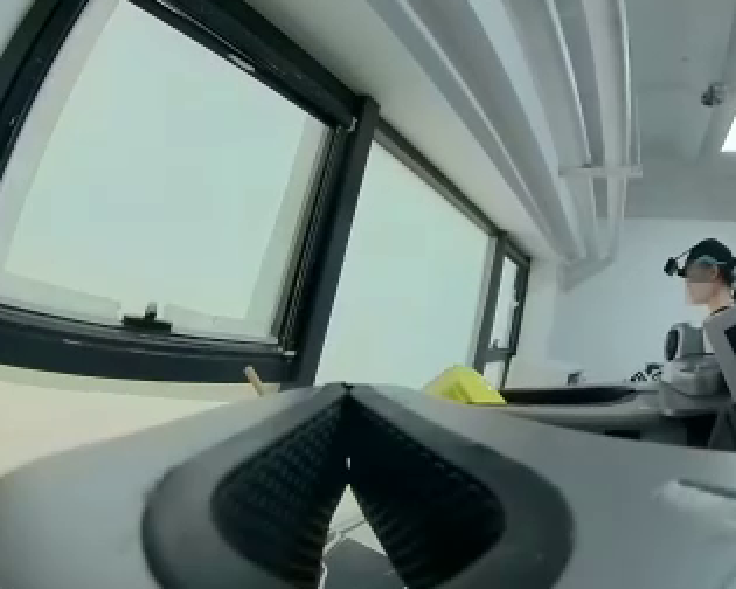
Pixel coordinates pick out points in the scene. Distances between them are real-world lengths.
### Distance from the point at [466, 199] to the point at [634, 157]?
Roughly 94.4 cm.

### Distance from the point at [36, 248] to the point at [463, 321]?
Roughly 215.9 cm.

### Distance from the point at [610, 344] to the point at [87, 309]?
Roughly 410.3 cm.

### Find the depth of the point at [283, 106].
Close to 91.8 cm.

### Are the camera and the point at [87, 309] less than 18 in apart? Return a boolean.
false

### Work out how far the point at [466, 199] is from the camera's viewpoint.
Roughly 190.1 cm.

